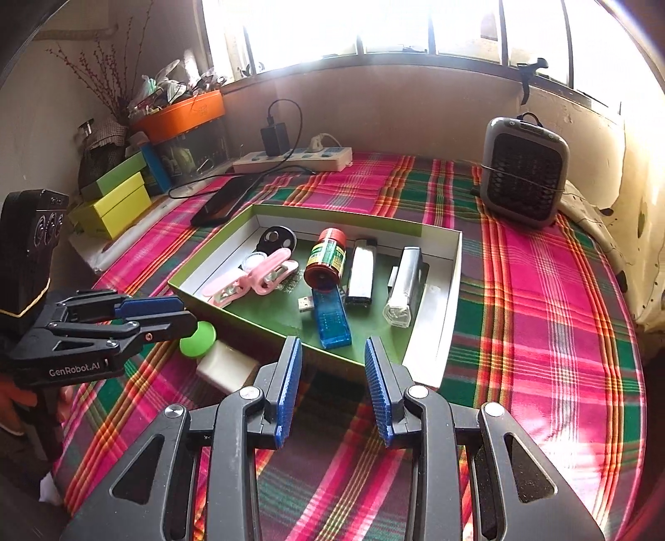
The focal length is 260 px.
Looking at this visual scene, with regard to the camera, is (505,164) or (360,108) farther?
(360,108)

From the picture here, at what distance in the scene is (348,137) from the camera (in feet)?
1.599

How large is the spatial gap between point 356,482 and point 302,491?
3.3 centimetres

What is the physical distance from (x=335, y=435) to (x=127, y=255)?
1.442 ft

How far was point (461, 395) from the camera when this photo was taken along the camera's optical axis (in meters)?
0.144

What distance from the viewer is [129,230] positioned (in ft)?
1.400

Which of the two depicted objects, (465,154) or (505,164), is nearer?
(505,164)

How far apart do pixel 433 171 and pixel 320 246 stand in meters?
0.306

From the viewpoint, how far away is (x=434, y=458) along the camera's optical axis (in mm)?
50

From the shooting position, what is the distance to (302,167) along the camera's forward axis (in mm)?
443

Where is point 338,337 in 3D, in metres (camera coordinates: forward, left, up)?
(0.174, -0.005, -0.040)

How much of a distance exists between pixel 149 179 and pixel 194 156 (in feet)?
0.456

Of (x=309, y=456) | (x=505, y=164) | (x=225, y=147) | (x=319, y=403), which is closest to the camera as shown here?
(x=309, y=456)

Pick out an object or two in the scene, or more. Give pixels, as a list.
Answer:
- green box [441, 333]

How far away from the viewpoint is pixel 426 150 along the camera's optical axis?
437mm

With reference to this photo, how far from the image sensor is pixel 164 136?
443mm

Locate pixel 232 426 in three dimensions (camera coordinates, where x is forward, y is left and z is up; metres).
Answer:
(0.062, 0.029, -0.043)

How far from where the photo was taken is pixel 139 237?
1.272ft
